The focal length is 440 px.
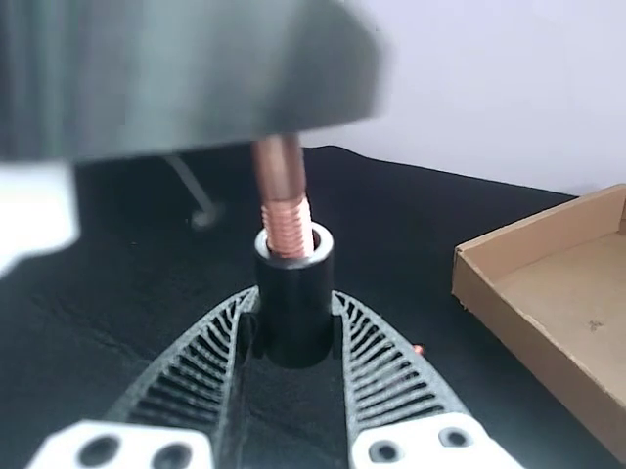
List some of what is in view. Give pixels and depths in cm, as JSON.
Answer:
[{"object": "sleeve", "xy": [294, 275], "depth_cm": 10.6}]

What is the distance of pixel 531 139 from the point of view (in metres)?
0.393

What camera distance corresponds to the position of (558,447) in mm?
236

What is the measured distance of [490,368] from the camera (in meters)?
0.281

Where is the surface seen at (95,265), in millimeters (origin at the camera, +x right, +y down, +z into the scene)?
(-200, 35, 421)

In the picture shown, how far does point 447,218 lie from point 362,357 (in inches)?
13.08

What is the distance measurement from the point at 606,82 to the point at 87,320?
452 millimetres

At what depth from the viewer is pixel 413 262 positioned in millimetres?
371

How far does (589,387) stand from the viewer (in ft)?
0.757

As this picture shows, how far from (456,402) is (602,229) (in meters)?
0.320

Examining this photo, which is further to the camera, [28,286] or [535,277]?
[28,286]

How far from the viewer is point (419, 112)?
43.4 centimetres

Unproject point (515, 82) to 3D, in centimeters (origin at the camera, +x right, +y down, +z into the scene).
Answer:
(17.4, -12.2, 37.4)

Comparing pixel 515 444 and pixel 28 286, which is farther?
pixel 28 286

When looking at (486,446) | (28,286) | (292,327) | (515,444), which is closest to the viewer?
(486,446)

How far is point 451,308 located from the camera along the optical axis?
12.81 inches

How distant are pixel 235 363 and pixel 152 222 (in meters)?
0.386

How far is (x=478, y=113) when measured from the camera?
40.5 cm
